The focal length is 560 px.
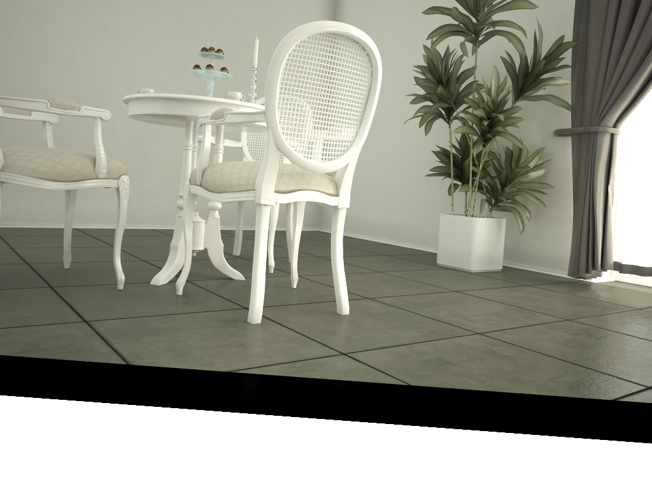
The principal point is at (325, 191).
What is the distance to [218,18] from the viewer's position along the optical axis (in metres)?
5.21

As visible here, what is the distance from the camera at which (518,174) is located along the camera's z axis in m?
3.77

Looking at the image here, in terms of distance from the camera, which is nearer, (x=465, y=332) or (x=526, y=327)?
(x=465, y=332)

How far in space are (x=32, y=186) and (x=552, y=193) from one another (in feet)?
10.4

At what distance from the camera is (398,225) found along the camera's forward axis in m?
5.03

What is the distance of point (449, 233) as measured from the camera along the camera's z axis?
378 centimetres

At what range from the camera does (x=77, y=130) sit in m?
4.54

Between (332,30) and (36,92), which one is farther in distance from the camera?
(36,92)

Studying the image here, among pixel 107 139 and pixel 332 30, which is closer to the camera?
pixel 332 30

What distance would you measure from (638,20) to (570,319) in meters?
1.80

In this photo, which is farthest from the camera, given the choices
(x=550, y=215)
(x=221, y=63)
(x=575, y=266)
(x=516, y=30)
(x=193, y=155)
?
(x=221, y=63)

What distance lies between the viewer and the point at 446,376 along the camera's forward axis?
153 cm

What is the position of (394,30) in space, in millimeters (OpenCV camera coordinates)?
(633, -1485, 5200)

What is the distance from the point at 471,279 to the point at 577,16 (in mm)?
1781

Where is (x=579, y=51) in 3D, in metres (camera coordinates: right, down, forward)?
(1.59, -0.88, 3.53)

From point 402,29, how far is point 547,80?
1.81 metres

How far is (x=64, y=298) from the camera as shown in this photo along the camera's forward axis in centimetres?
211

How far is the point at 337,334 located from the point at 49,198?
3.42 metres

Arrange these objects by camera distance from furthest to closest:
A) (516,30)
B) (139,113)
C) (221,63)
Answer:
(221,63)
(516,30)
(139,113)

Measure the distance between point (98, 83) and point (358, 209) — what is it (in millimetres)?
2588

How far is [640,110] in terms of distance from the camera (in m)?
3.30

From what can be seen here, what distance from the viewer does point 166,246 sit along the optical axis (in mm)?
3839

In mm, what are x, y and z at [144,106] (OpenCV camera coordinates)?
(-785, -369, 2428)
